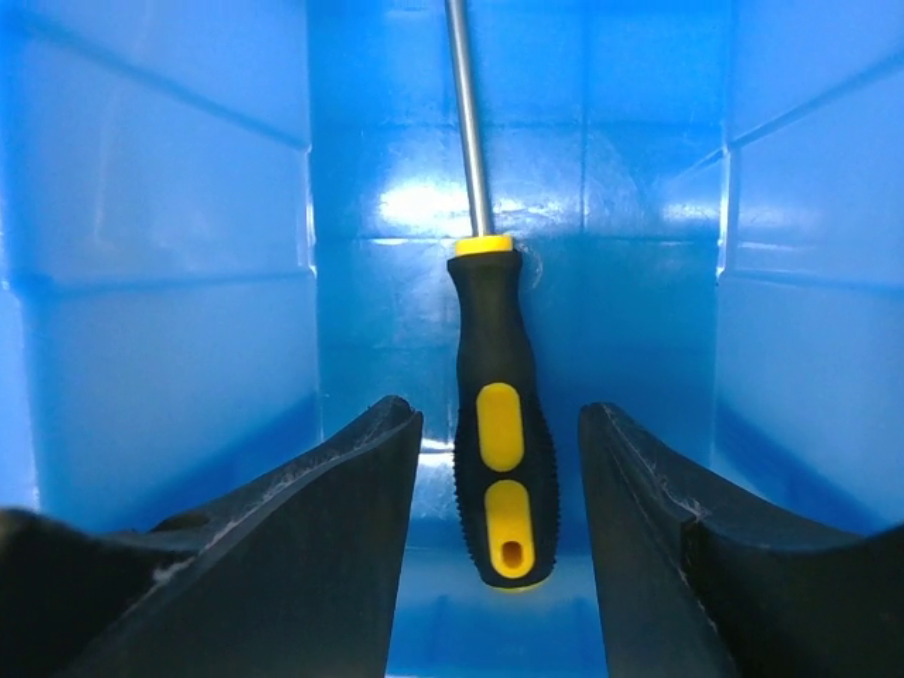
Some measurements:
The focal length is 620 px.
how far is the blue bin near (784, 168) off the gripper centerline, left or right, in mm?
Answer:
70 mm to the right
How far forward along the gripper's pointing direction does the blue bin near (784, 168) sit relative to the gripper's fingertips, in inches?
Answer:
about 1.7 in
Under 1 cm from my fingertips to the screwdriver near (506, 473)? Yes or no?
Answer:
no
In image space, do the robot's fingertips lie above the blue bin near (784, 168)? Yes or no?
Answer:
no
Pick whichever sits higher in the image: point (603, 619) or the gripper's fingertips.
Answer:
the gripper's fingertips
